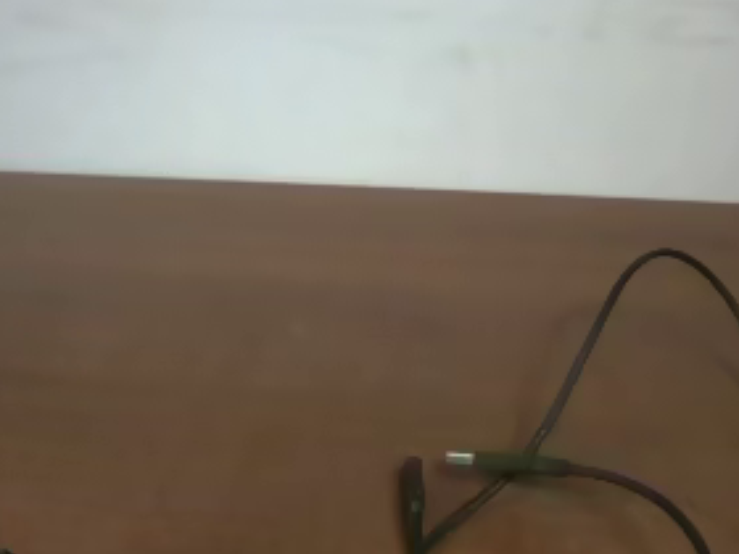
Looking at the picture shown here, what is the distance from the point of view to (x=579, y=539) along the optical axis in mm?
326

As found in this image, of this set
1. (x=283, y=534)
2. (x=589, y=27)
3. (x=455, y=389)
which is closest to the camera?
(x=283, y=534)

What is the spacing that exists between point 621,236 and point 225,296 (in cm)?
25.8

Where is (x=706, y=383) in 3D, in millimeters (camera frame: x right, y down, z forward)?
(167, 53, 409)

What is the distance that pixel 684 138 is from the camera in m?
0.58

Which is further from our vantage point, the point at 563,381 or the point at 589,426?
the point at 563,381

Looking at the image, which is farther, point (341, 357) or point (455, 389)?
point (341, 357)

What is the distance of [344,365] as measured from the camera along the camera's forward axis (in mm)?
444

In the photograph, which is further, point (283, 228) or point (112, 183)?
point (112, 183)

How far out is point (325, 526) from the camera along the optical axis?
0.34m

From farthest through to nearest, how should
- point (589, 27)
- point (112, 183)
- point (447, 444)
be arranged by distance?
1. point (112, 183)
2. point (589, 27)
3. point (447, 444)

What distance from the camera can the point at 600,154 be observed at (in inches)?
23.77

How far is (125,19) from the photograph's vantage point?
2.082ft

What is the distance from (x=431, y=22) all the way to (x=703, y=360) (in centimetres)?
29.9

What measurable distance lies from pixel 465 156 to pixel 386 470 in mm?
316

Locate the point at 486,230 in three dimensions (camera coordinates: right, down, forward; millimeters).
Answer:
(81, -31, 576)

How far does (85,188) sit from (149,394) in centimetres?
29.6

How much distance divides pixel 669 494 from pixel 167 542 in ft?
0.67

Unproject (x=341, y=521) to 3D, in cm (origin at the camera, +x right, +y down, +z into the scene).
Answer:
(-1.0, 9.8, 34.5)

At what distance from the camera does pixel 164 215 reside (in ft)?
2.05

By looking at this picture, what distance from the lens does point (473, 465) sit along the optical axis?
367mm

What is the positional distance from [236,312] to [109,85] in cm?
26.0

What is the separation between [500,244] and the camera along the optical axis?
22.01 inches
